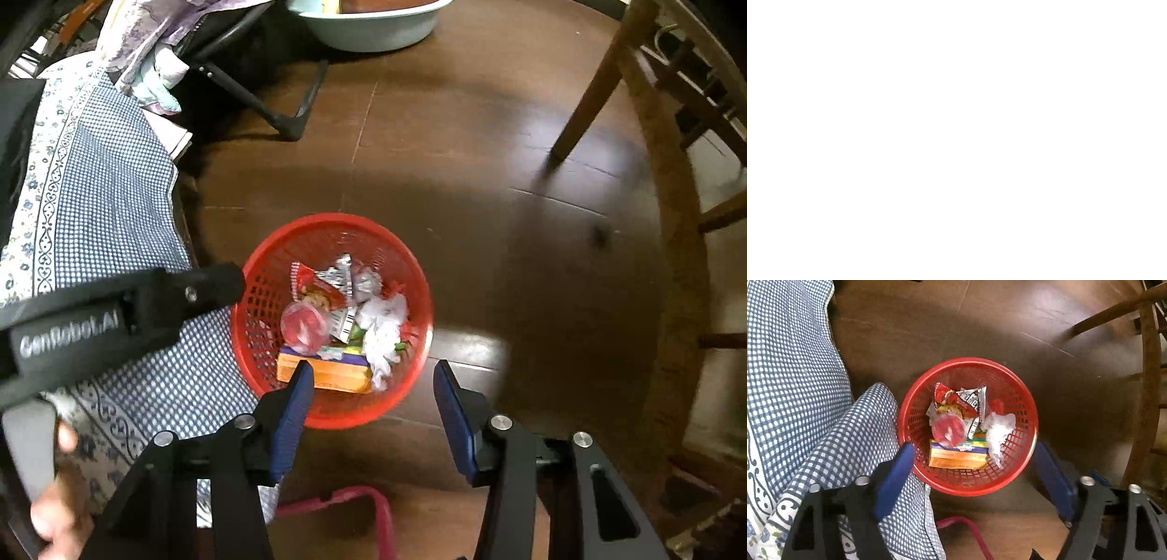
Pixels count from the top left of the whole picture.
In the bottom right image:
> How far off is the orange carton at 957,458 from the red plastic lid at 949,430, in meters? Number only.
0.054
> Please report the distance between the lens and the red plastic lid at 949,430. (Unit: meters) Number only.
0.278
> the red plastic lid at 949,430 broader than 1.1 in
Yes
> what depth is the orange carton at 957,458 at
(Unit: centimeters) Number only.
29.2
